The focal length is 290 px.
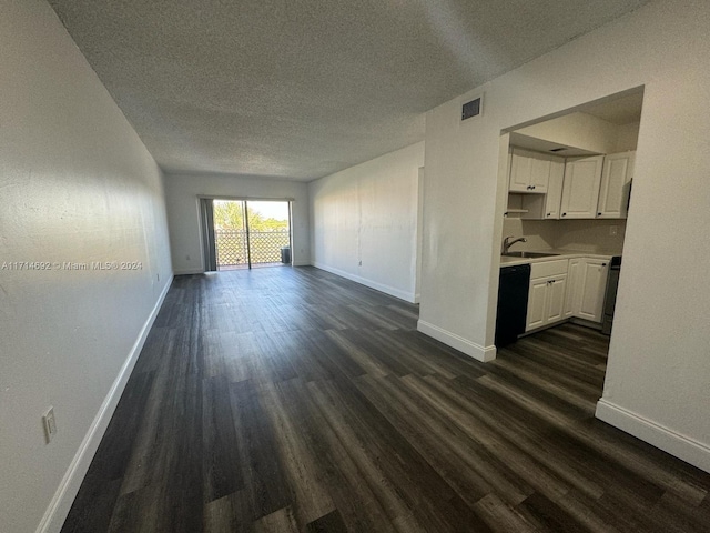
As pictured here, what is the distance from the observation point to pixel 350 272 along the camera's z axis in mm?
6285

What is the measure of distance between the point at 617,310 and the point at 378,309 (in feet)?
8.96

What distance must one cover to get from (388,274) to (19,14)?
4432 millimetres

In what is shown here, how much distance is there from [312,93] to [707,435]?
132 inches

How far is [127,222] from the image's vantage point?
278 cm

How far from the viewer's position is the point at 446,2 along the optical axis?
149 cm

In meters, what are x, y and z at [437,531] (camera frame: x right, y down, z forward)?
(0.33, 1.07, 1.17)

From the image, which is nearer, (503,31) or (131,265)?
(503,31)

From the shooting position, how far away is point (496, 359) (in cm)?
264

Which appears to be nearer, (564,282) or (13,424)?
(13,424)

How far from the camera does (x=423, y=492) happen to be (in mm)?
1345

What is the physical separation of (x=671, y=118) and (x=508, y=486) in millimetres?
2013

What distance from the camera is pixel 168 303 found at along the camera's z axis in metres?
4.45

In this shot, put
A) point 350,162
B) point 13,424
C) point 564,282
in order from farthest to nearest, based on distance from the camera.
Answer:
point 350,162, point 564,282, point 13,424

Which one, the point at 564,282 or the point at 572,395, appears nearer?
the point at 572,395

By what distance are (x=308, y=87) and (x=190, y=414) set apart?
261 cm

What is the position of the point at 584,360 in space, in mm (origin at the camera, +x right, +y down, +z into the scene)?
(2063, 844, 2613)

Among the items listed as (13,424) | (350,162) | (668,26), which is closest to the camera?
(13,424)

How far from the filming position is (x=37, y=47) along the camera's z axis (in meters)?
1.35

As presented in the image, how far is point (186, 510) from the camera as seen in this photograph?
1262mm

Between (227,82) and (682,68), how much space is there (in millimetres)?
2845

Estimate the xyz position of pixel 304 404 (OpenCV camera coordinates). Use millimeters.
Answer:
(-348, 953, 2002)

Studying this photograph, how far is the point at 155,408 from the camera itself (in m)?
1.96
